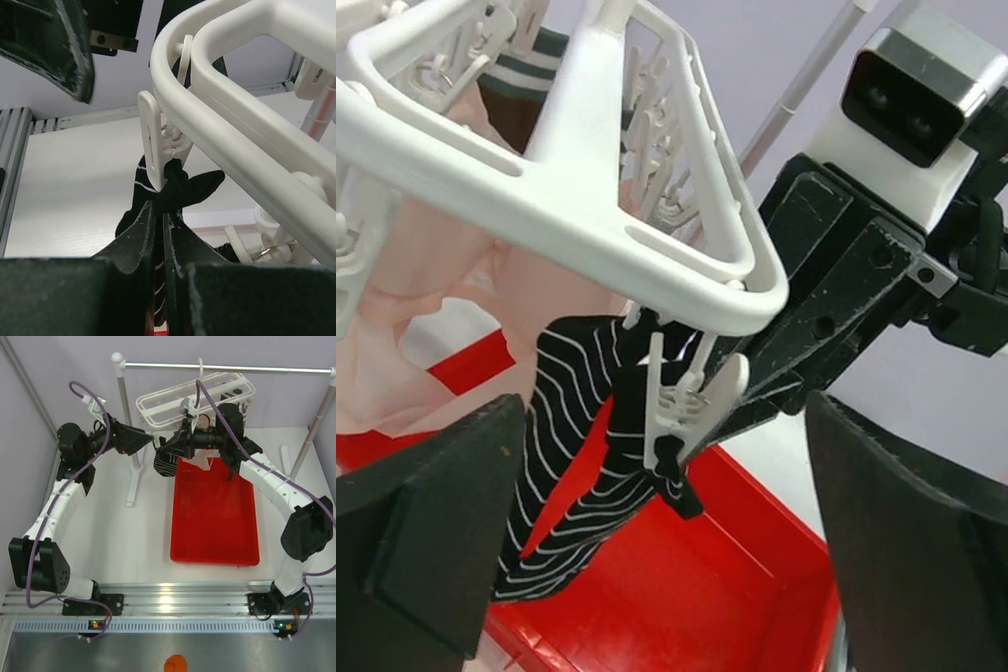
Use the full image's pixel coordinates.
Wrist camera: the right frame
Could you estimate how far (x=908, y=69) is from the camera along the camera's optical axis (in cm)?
17.5

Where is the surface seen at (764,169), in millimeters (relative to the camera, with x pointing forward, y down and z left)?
(811, -245, -135)

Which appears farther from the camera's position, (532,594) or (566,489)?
(566,489)

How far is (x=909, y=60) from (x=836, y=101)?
622 millimetres

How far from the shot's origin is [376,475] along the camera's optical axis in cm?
8.9

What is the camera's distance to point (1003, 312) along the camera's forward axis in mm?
293

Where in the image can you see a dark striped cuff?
(523, 68)

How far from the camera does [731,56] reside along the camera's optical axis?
0.763 meters

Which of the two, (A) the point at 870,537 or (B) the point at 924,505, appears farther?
(A) the point at 870,537

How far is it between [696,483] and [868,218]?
45.9 cm

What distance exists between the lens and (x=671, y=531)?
0.585 metres

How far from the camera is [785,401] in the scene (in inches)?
9.69

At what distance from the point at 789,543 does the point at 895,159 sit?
0.488 m

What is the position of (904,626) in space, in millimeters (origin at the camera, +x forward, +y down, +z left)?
(85, 45, -36)

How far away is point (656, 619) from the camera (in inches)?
20.04

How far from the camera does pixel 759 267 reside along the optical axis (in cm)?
16.5

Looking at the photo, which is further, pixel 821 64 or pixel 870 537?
pixel 821 64

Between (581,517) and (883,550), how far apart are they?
176mm
